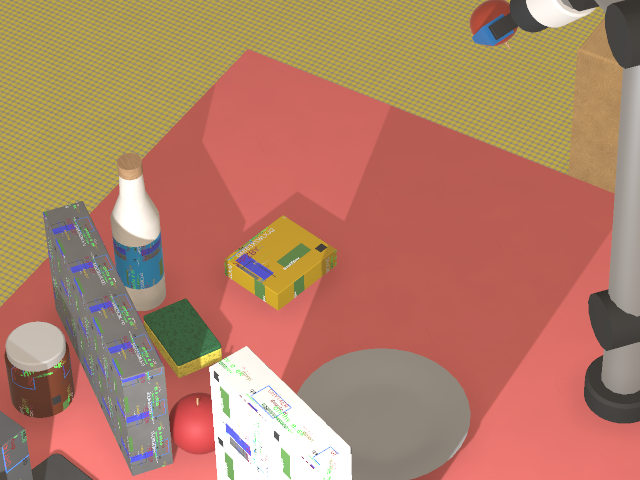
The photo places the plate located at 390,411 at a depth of 3.05 meters.
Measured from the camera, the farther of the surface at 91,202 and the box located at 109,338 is the surface at 91,202.
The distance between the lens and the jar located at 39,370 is 3.00 meters.
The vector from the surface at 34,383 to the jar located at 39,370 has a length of 0.02 meters.
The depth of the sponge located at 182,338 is 3.11 meters.
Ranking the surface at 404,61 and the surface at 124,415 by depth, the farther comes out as the surface at 404,61.
